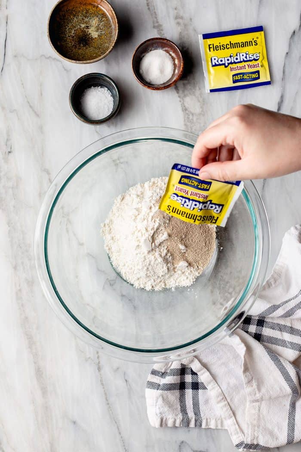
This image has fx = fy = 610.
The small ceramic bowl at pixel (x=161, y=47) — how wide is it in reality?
2.4 in
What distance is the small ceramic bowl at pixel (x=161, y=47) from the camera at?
28.0 in
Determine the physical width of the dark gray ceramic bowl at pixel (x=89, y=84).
2.3 in
